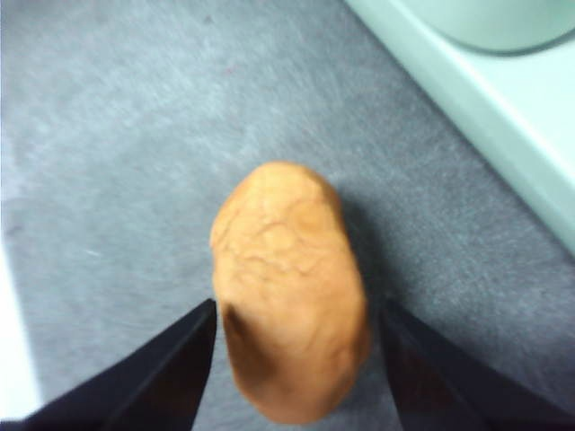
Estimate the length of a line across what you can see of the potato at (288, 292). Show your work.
Physical size ≈ 4.1 cm
Edges: (219, 308), (361, 276)
Apparent size = √((361 - 219)² + (308 - 276)²) = 146 px
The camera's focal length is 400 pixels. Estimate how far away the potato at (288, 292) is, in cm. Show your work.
Depth = focal length × physical size / apparent size = 400 × 4.1 / 146 = 11.2 cm
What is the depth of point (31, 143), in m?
0.235
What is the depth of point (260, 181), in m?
0.127
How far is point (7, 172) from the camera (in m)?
0.230
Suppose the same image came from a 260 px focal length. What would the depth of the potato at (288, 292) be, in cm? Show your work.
Depth = focal length × physical size / apparent size = 260 × 4.1 / 146 = 7.3 cm
